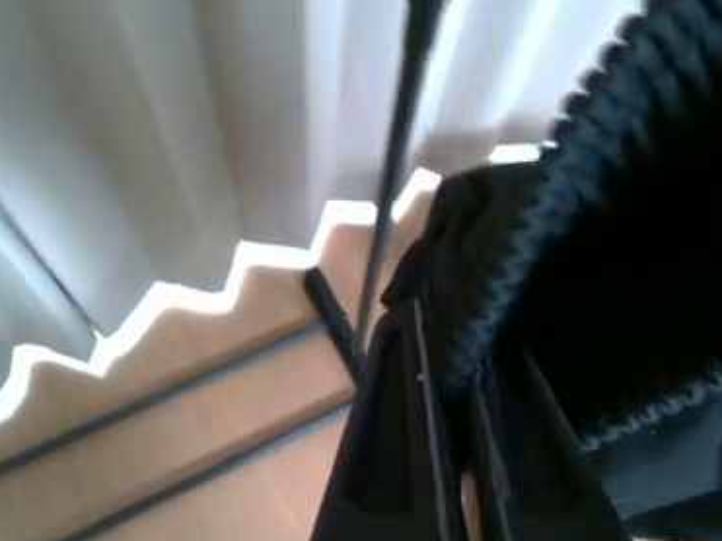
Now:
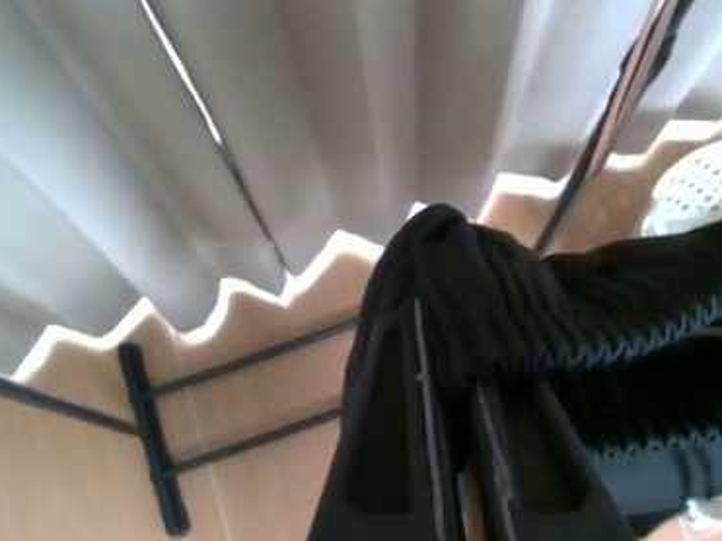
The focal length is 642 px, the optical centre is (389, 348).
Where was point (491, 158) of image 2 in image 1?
[308, 182]
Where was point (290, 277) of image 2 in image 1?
[101, 340]
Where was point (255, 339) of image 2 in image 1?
[67, 415]
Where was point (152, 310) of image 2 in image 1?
out of view
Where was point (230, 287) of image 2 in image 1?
[28, 355]
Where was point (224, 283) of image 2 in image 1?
[19, 351]
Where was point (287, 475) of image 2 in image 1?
out of view
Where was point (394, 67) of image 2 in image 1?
[182, 73]
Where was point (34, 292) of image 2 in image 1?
out of view
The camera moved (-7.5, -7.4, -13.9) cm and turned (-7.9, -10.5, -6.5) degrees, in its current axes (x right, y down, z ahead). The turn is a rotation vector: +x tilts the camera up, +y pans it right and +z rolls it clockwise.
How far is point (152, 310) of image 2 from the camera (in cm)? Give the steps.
Match in image 1: out of view, so can't triangulate
Depth by eye: about 137.2 cm
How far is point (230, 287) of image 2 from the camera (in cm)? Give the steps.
Match in image 1: (28, 355)
Lens distortion: small
With the camera's turn undone = (28, 355) rotated by (7.9, 10.5, 6.5) degrees = (173, 237)
Shift in x = 173 - 230 = -57 px
Pixels from centre = 173 - 389 = -216 px
Depth = (focal length * move right - pixels from centre * move ahead) / shift = (642 * (-7.5) - (-216) * (-13.9)) / (-57) = (-4815 - 3002.4) / (-57) = -7817.4 / (-57) = 137.1 cm
